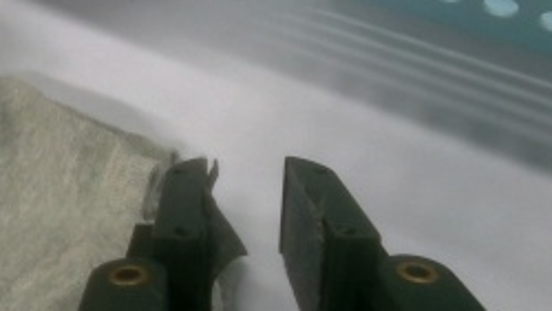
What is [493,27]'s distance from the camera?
15.6cm

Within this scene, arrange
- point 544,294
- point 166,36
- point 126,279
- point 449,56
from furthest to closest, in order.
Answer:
point 166,36 > point 449,56 > point 544,294 > point 126,279

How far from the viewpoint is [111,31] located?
194 millimetres

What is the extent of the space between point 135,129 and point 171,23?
45 mm

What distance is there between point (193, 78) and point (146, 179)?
0.04 metres

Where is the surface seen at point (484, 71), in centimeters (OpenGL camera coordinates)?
(6.4, 2.6, -16.2)

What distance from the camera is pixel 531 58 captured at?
16.0 cm

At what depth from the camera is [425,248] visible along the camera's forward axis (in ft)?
0.50

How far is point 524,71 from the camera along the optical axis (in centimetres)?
16.0

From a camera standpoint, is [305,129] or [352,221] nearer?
[352,221]

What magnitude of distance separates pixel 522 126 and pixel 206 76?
10.4cm

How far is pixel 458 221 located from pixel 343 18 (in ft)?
0.26

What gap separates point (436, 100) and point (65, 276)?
13.7cm

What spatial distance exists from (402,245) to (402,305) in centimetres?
9.0

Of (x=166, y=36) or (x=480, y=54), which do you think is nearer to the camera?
(x=480, y=54)

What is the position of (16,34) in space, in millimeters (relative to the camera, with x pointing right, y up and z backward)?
(-117, 55, -203)

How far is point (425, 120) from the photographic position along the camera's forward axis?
0.16 m

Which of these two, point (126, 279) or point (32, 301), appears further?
point (32, 301)

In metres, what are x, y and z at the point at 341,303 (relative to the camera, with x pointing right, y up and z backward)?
(0.010, -0.023, -0.076)

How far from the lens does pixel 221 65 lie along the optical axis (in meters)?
0.18

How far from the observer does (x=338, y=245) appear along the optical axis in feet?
0.25

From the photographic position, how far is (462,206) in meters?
0.15

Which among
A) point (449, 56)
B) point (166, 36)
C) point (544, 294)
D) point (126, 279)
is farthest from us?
point (166, 36)
